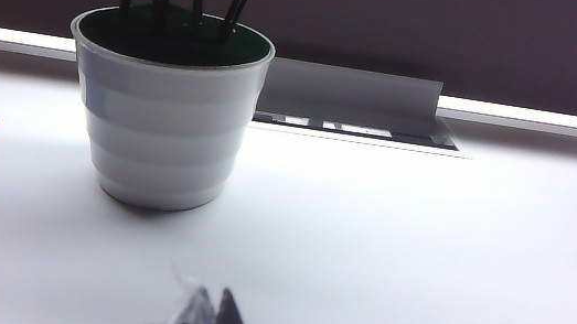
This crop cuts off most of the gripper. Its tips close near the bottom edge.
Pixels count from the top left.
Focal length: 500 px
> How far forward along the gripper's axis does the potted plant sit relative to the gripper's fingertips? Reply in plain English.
Estimated 24.4 centimetres.
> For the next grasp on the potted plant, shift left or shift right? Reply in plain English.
Left for the potted plant.
